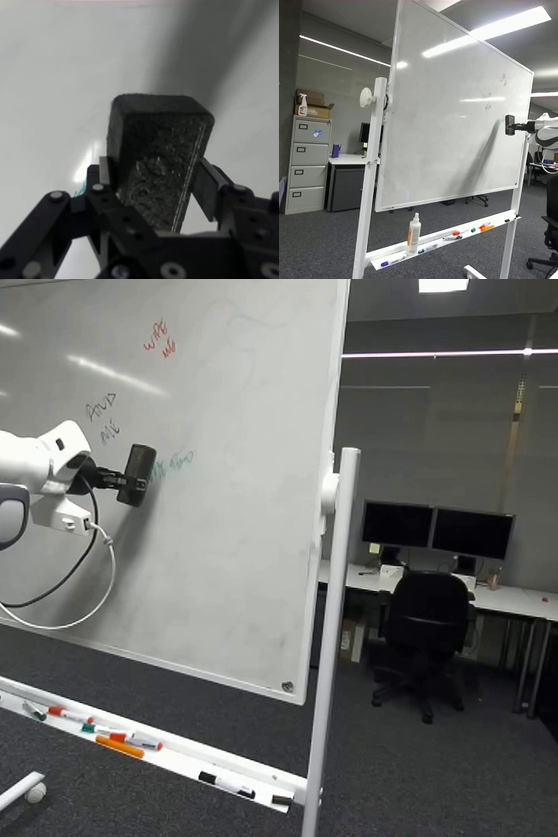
Q: So how far away from us is the black block-shaped eraser at pixel 164,147 in this picture, in inches?
A: Approximately 5.8 inches.
Q: Estimate how far the black block-shaped eraser at pixel 164,147 lies from the spot at 141,41 in the physical scene. Measure in inches.
A: Roughly 4.9 inches in a straight line.
Q: Estimate how far from the lens the spot at 104,51 is. Measure in inches.
A: Close to 9.1 inches.
Q: From the camera, how far is the spot at 33,129, in inches?
A: About 9.7 inches.
Q: How far is the spot at 33,129 away from the spot at 217,145, in inches?
A: approx 7.0 inches
Q: Camera-to-spot at 217,145 range, in inches?
A: Roughly 10.5 inches.
Q: depth from camera for the spot at 141,41
Measure in inches.
A: Looks like 9.2 inches.
